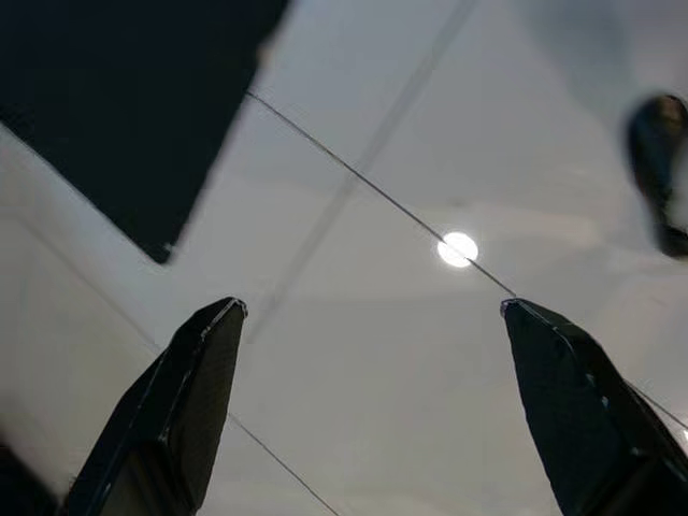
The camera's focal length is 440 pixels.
Operator: Given the point at 352,234 and the point at 572,430, return the one farther from the camera.
Robot: point at 352,234
Operator: How far off is the point at 342,466 from the point at 352,234, in millimetres? No need to be exact. Just the number.
Robot: 447
Operator: How far off is the point at 61,152 from the point at 317,246, in millimetres? No need to be exact. Just the number.
Robot: 581
Operator: How far off is the point at 572,430 from the point at 640,489, in millimetres? No need to be exact. Just the number.
Robot: 15
Operator: What's the distance to the point at 317,246 from the camera position, in millimetres? No need to be exact. Just the number.
Robot: 717
